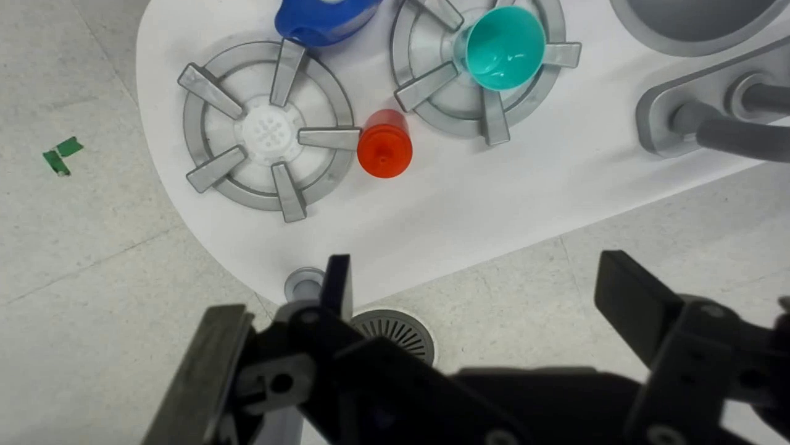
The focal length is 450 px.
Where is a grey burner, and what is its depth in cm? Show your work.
Location: (273, 138)
Endpoints: (263, 41), (279, 210)
Span in the image = √((279 − 263)² + (210 − 41)²) = 170 px
Real span ≈ 12.9 cm
Distance = focal length × real span ÷ span in the image = 450 × 12.9 ÷ 170 = 34.1 cm
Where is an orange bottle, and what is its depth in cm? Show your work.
Location: (385, 141)
Endpoints: (358, 143), (411, 143)
Span in the image = 411 − 358 = 53 px
Real span ≈ 3.3 cm
Distance = focal length × real span ÷ span in the image = 450 × 3.3 ÷ 53 = 28.0 cm
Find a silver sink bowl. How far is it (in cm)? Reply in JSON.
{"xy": [689, 28], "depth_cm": 34.5}
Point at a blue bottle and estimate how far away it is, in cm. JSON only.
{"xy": [316, 22], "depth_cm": 24.9}
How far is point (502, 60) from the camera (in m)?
0.274
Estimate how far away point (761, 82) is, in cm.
33.4
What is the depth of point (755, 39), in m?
0.346
